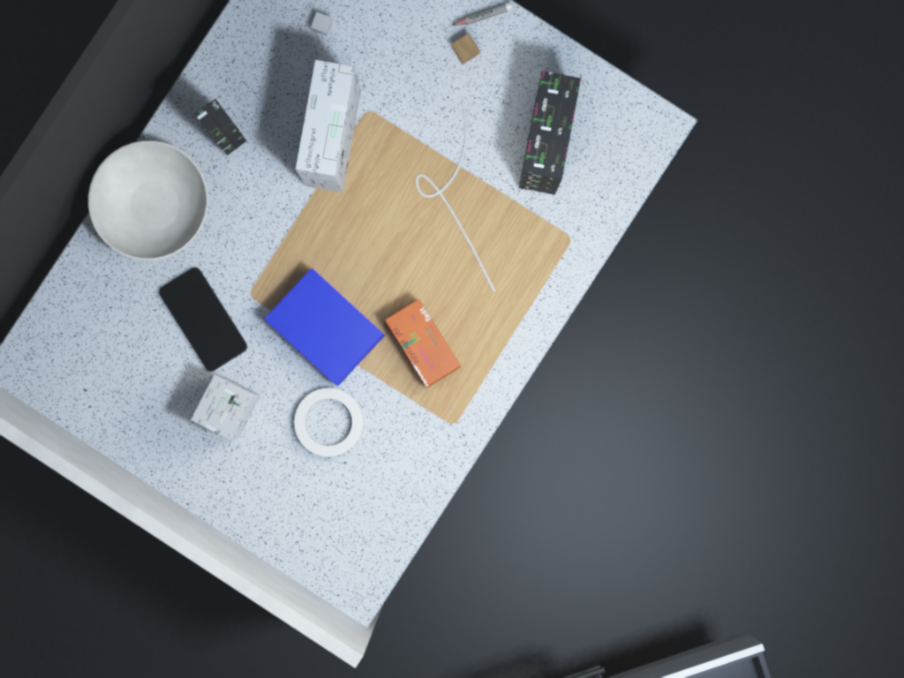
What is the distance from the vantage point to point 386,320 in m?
2.870

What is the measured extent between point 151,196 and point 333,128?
37.6cm

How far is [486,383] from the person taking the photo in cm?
293.9

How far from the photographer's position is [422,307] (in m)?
2.871

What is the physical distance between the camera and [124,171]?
293.3cm

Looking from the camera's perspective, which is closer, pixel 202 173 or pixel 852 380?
pixel 202 173

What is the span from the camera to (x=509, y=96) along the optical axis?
9.714 feet

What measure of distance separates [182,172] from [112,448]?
1.499ft

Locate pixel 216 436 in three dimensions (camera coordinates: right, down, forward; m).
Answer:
(-0.379, 0.157, 2.935)

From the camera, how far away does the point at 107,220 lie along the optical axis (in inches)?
114.98

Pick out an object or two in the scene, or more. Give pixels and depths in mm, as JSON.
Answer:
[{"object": "marker", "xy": [485, 14], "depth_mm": 2953}]

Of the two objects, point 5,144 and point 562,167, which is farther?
point 5,144

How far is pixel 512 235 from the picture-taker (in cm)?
294.9

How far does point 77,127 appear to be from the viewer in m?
2.743

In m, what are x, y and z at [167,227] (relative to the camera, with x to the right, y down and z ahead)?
(-0.460, -0.180, 2.947)

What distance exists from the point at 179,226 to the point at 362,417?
42.7 cm

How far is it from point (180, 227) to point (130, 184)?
10.9cm

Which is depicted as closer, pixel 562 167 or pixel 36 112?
pixel 562 167
